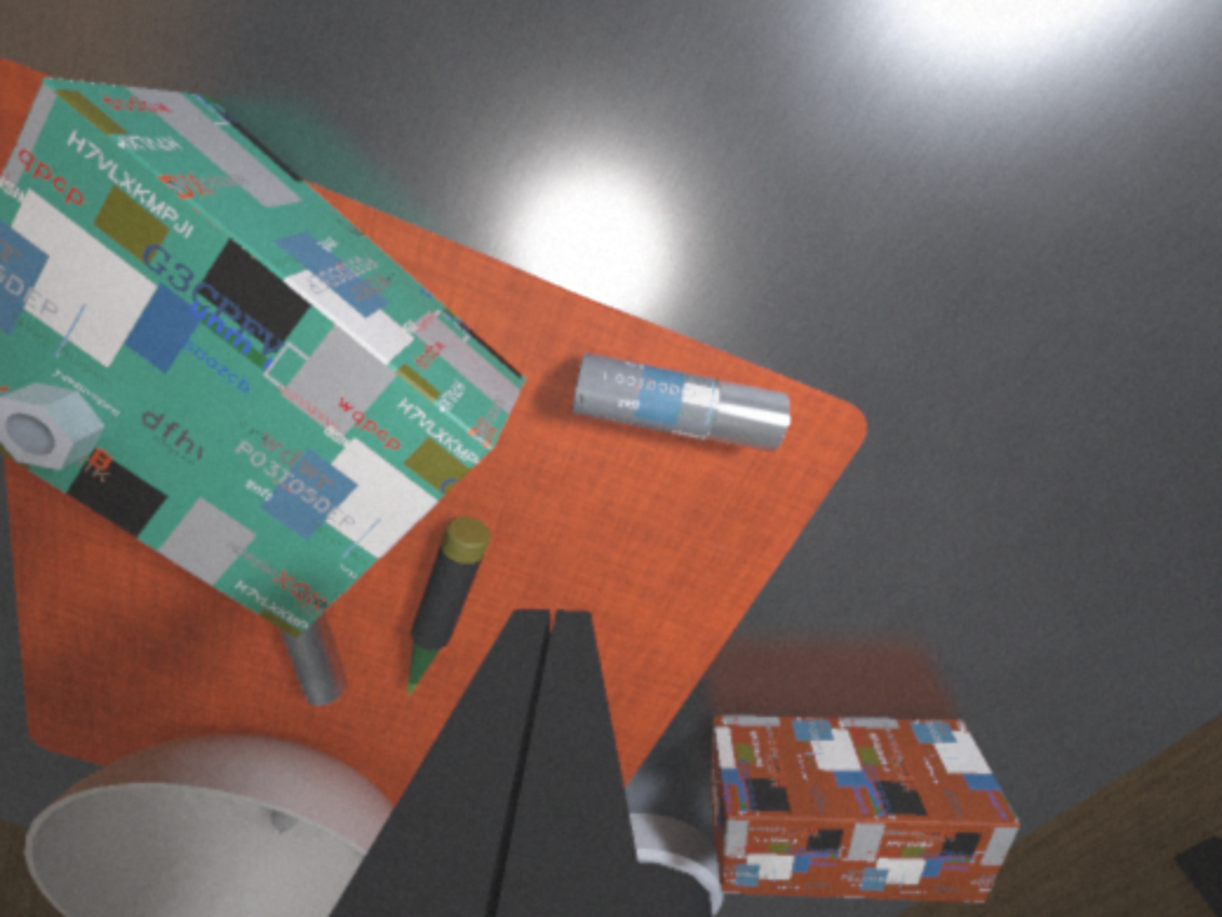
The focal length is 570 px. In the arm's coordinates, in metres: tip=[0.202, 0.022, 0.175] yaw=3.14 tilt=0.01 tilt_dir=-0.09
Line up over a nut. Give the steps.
Nut: at (57, 412)
Spot straight below the gripper: (600, 359)
Offset right in the picture ≈ -0.138 m
Offset up in the picture ≈ 0.001 m
Picture right, in the arm's axes = (cos(yaw), sin(yaw)) = (cos(3.14), sin(3.14)) = (-1.000, 0.002)
Picture up, in the arm's axes = (-sin(yaw), cos(yaw)) = (-0.002, -1.000)
Move = offset right × picture right + offset up × picture up = -0.138 × (-1.000, 0.002) + 0.001 × (-0.002, -1.000) = (0.138, -0.001) m
Goal = tip + move = (0.202, 0.022) + (0.138, -0.001) = (0.340, 0.021) m
Distance to move = √(0.138² + (-0.001)²) = 0.138 m
Lined up to begin with (within 0.02 m)? 0.138 ≥ 0.02, so no
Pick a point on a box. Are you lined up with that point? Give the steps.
Box: at (212, 349)
Spot straight below the gripper: (600, 359)
Offset right in the picture ≈ -0.098 m
Offset up in the picture ≈ 0.016 m
Picture right, in the arm's axes = (cos(yaw), sin(yaw)) = (cos(3.14), sin(3.14)) = (-1.000, 0.002)
Picture up, in the arm's axes = (-sin(yaw), cos(yaw)) = (-0.002, -1.000)
Move = offset right × picture right + offset up × picture up = -0.098 × (-1.000, 0.002) + 0.016 × (-0.002, -1.000) = (0.098, -0.016) m
Goal = tip + move = (0.202, 0.022) + (0.098, -0.016) = (0.300, 0.006) m
Distance to move = √(0.098² + (-0.016)²) = 0.099 m
Lined up (within 0.02 m)? 0.099 ≥ 0.02, so no
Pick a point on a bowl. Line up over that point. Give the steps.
Bowl: at (207, 854)
Spot straight below the gripper: (600, 359)
Offset right in the picture ≈ -0.226 m
Offset up in the picture ≈ -0.302 m
Picture right, in the arm's axes = (cos(yaw), sin(yaw)) = (cos(3.14), sin(3.14)) = (-1.000, 0.002)
Picture up, in the arm's axes = (-sin(yaw), cos(yaw)) = (-0.002, -1.000)
Move = offset right × picture right + offset up × picture up = -0.226 × (-1.000, 0.002) + (-0.302) × (-0.002, -1.000) = (0.227, 0.302) m
Goal = tip + move = (0.202, 0.022) + (0.227, 0.302) = (0.429, 0.324) m
Distance to move = √(0.227² + 0.302²) = 0.378 m
Lined up to begin with (within 0.02 m)? 0.378 ≥ 0.02, so no
